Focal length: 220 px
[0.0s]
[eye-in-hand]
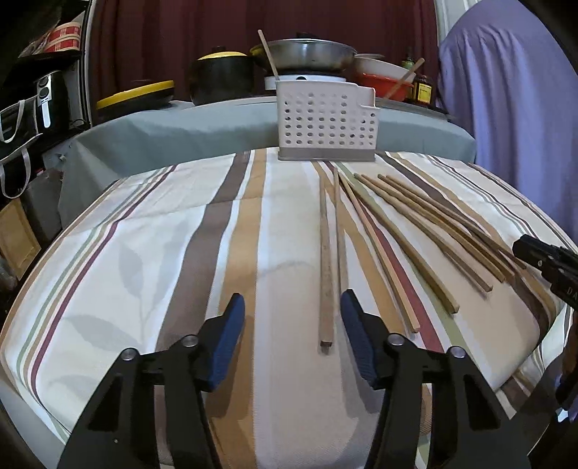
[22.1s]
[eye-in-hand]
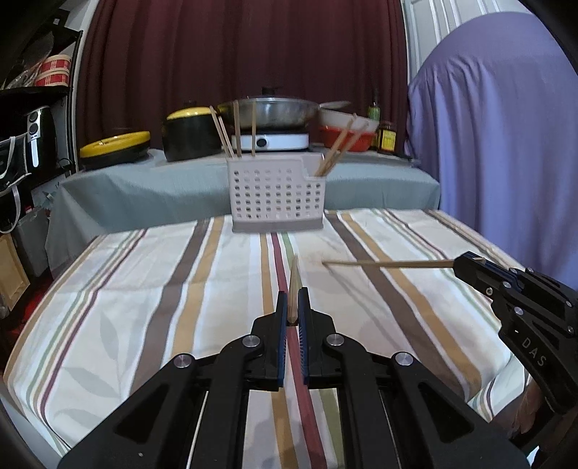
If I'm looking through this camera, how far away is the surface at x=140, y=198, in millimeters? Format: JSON {"value_mm": 495}
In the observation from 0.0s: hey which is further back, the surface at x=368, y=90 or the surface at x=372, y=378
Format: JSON {"value": "surface at x=368, y=90"}
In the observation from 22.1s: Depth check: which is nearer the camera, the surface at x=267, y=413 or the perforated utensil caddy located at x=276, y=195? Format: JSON {"value": "surface at x=267, y=413"}
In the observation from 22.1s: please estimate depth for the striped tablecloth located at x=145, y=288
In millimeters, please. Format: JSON {"value_mm": 263}
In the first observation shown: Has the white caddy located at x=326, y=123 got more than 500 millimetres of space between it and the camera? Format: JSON {"value": false}
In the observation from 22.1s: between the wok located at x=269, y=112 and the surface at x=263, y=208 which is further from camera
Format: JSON {"value": "wok located at x=269, y=112"}
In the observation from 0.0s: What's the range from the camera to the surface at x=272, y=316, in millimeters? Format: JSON {"value_mm": 129}
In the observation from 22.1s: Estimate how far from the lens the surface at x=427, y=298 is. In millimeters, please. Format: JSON {"value_mm": 261}
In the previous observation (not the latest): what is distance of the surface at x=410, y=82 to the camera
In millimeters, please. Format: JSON {"value_mm": 502}
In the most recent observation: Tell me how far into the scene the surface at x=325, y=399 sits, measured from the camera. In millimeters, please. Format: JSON {"value_mm": 152}
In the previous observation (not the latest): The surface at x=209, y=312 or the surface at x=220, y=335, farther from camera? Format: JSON {"value": "surface at x=209, y=312"}
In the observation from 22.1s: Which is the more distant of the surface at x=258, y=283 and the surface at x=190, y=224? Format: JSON {"value": "surface at x=190, y=224"}
